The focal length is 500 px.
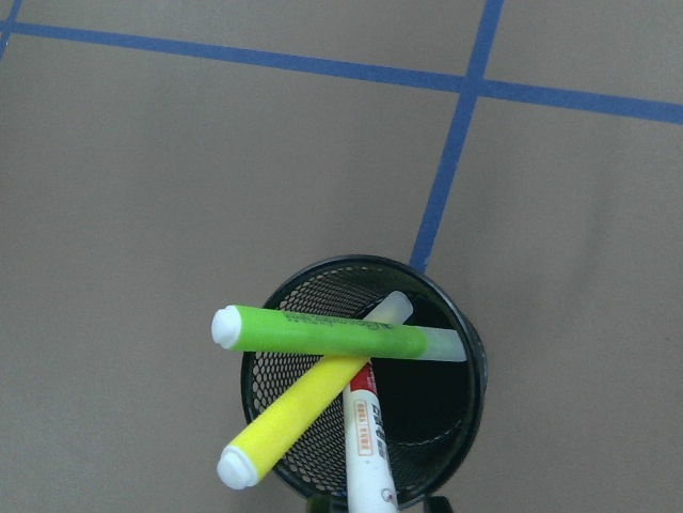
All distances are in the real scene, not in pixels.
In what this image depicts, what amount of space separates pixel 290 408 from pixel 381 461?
0.117 ft

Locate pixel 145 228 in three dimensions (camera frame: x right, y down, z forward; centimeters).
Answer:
(-13.4, -2.1, 34.0)

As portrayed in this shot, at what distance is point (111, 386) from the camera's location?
329 millimetres

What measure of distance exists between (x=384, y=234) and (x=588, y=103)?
0.126 m

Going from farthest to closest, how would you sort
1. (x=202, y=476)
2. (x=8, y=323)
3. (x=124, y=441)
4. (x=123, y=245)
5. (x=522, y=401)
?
(x=8, y=323)
(x=123, y=245)
(x=124, y=441)
(x=202, y=476)
(x=522, y=401)

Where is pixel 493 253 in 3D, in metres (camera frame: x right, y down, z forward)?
(0.080, -0.003, 0.262)

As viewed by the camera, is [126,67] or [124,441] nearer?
[124,441]

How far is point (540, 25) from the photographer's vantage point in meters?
0.272

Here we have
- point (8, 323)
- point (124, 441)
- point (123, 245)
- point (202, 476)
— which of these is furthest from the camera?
point (8, 323)

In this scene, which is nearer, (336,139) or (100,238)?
(336,139)

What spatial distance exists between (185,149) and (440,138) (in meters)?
0.173

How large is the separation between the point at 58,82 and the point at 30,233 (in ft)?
0.400

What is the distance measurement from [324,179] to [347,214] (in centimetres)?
2.7

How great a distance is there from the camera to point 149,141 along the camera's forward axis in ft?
1.151

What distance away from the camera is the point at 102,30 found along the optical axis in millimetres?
384

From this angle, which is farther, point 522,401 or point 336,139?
point 336,139

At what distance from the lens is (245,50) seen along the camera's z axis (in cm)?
33.5

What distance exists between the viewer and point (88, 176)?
0.365 meters

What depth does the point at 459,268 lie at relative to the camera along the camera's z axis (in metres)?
0.266

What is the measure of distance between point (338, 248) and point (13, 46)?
35.0 centimetres

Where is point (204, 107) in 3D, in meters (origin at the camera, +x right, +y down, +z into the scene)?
(-0.094, -0.104, 0.340)

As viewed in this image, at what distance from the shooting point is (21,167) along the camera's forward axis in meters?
0.390

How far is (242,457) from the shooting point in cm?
14.7
